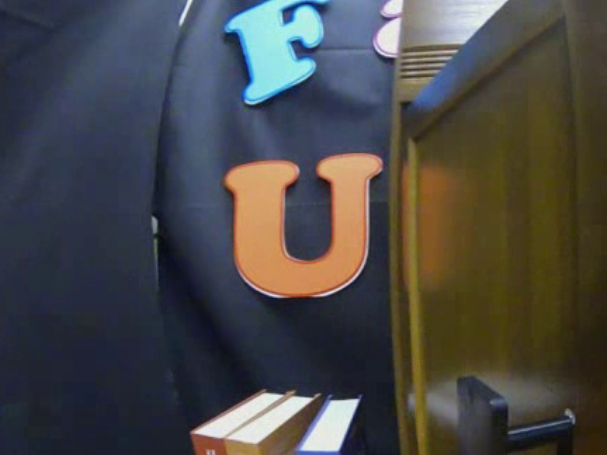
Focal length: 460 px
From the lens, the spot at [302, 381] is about 0.903 metres away.
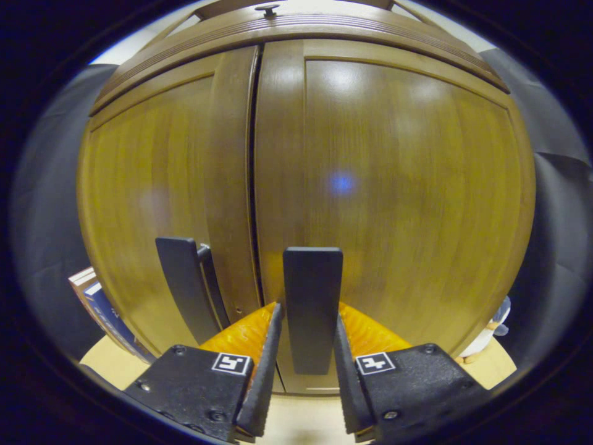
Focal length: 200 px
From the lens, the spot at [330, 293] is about 0.104 metres away.
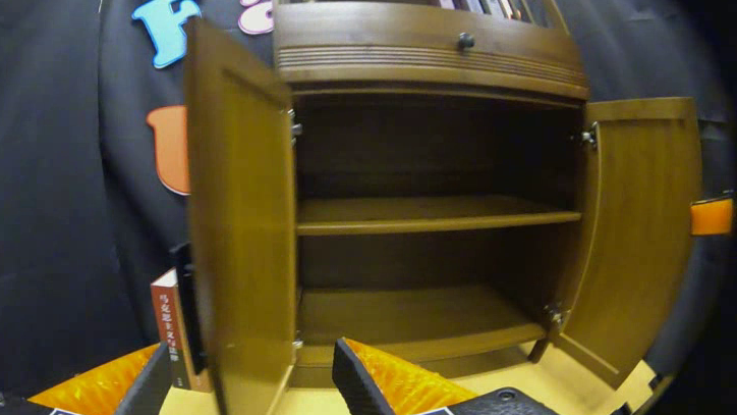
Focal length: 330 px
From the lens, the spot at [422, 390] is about 0.100 metres away.
